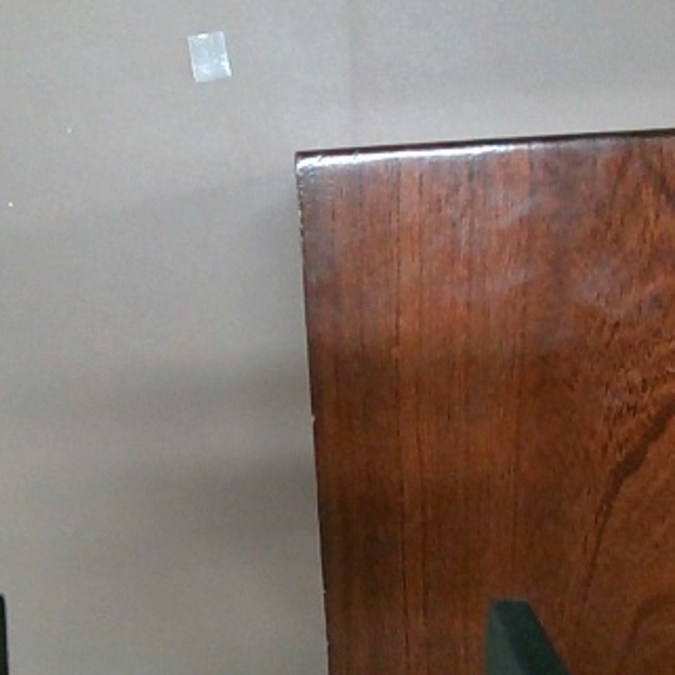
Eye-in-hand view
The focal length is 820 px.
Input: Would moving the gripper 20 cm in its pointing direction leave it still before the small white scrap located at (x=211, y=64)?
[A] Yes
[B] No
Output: [A] Yes
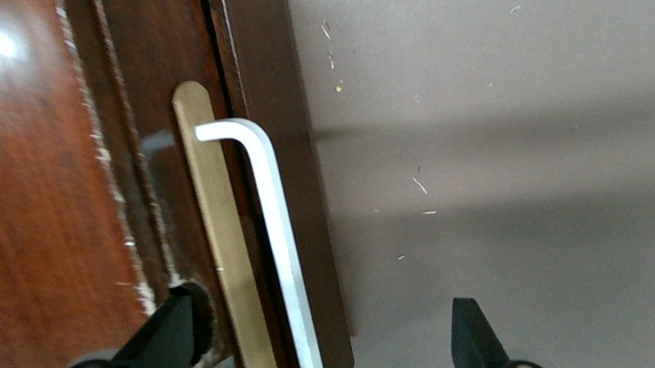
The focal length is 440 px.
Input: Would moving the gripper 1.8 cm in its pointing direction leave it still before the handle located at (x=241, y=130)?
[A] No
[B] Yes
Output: [B] Yes
